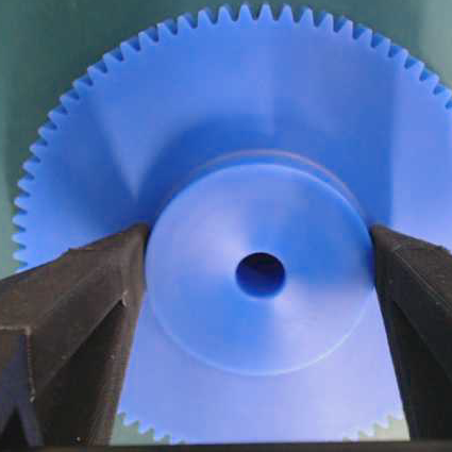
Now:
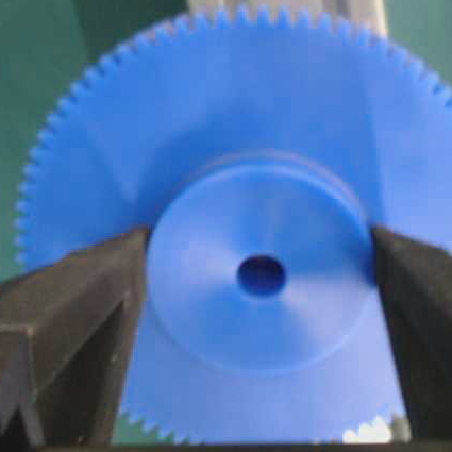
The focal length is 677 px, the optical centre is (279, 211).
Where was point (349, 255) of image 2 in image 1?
moved
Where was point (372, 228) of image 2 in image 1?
moved
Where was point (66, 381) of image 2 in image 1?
on the gripper
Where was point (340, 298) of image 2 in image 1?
moved
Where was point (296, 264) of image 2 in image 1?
moved
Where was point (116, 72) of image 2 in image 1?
moved
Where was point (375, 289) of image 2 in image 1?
moved
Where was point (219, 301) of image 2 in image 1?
moved
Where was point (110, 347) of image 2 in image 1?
on the gripper
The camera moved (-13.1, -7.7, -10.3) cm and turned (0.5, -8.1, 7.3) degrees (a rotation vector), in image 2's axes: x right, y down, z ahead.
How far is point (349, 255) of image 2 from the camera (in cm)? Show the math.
Match in image 1: it moved, so can't triangulate
Depth by eye ≈ 15.2 cm
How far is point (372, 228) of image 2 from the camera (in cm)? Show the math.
Match in image 1: it moved, so can't triangulate
Depth by eye ≈ 15.8 cm
